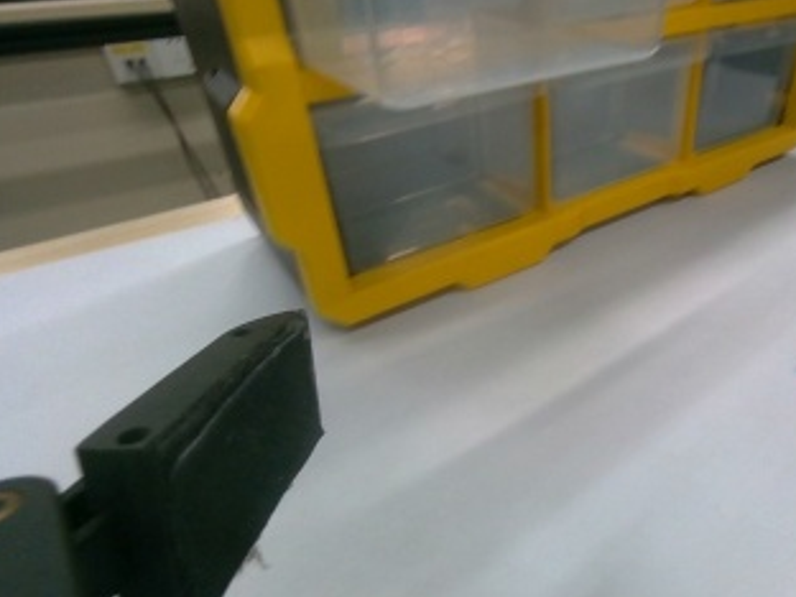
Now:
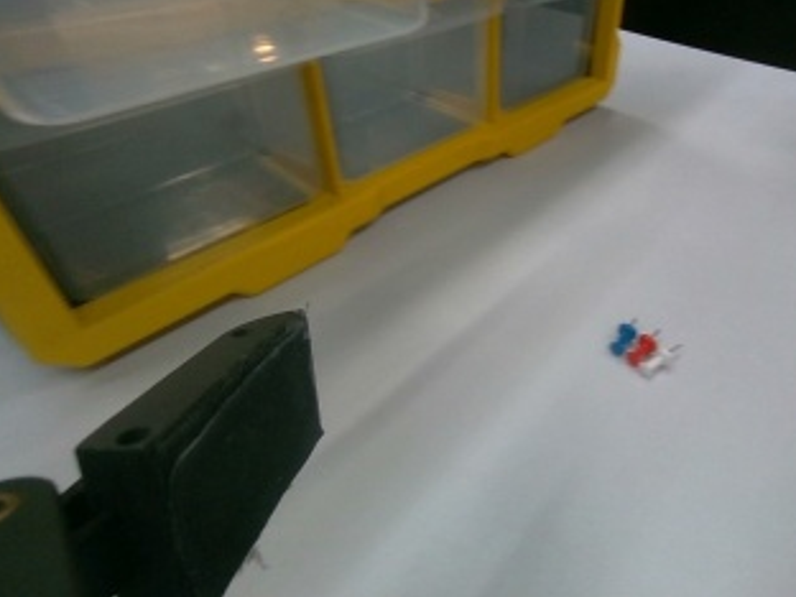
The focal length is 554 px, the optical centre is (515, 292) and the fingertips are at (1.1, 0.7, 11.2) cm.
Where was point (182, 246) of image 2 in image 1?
[418, 243]
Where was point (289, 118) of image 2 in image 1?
[516, 143]
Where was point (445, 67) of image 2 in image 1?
[642, 112]
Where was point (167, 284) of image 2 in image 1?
[409, 269]
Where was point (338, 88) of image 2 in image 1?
[558, 120]
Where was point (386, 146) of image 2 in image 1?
[587, 176]
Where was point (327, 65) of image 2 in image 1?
[555, 98]
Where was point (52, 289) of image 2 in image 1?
[342, 260]
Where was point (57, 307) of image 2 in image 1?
[341, 274]
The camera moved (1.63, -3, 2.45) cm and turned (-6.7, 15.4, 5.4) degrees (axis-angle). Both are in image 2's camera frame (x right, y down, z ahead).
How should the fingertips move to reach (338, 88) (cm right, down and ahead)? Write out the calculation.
In image 1: (558, 120)
Lens distortion: small
Corrected for the turn = (558, 120) rotated by (6.7, -15.4, -5.4) degrees = (385, 45)
Parallax in x = 385 - 338 = 47 px
Pixels from centre = 385 - 515 = -130 px
Depth = (focal length * move right - pixels from centre * move ahead) / parallax = (554 * 1.63 - (-130) * 2.45) / 47 = (903.02 - (-318.5)) / 47 = 1221.52 / 47 = 26.0 cm
Right of the camera: about -8.4 cm
Down from the camera: about -9.7 cm
From the fingertips = (right, down, depth) - fingertips = (-8.4, -9.7, 26.0) - (1.1, 0.7, 11.2) = (-9.5, -10.4, 14.8) cm
If I closed now, would that point be between the fingertips? no
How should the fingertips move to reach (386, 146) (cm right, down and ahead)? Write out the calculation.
In image 1: (587, 176)
Lens distortion: small
Corrected for the turn = (587, 176) rotated by (6.7, -15.4, -5.4) degrees = (422, 106)
Parallax in y = 106 - 146 = -40 px
Pixels from centre = 106 - 292 = -186 px
Depth = (focal length * move down - pixels from centre * move ahead) / parallax = (554 * (-3) - (-186) * 2.45) / (-40) = (-1662 - (-455.7)) / (-40) = -1206.3 / (-40) = 30.2 cm
Right of the camera = (x - centre x) * depth / focal length = (386 - 515) * 30.2 / 554 = -7.0 cm
Down from the camera = (y - centre y) * depth / focal length = (146 - 292) * 30.2 / 554 = -8.0 cm
From the fingertips = (right, down, depth) - fingertips = (-7.0, -8.0, 30.2) - (1.1, 0.7, 11.2) = (-8.1, -8.7, 19.0) cm
If I closed now, would that point be between the fingertips? no
